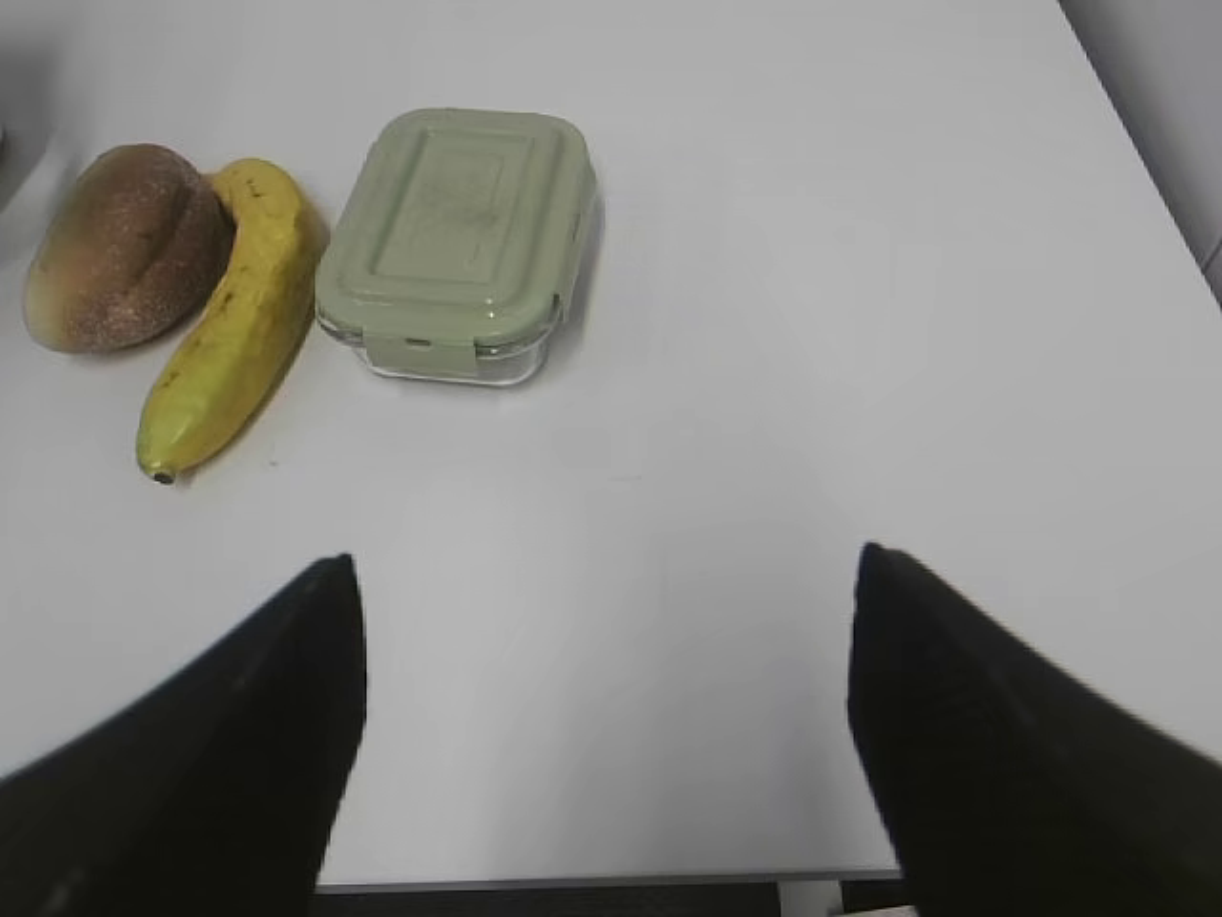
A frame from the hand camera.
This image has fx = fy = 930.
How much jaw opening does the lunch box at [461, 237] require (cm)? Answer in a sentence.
The width across the lunch box at [461, 237] works out to 10.9 cm.
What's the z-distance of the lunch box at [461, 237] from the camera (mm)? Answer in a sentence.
The estimated depth of the lunch box at [461, 237] from the camera is 402 mm.
